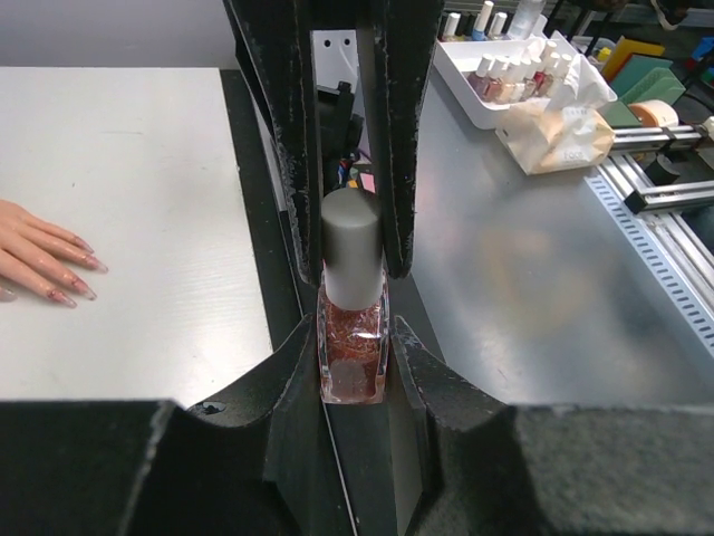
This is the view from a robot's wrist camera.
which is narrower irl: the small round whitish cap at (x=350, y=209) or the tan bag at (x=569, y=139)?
the small round whitish cap
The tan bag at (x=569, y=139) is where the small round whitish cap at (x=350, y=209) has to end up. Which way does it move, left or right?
right
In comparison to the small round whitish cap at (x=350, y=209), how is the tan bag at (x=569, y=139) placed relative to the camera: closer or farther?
farther
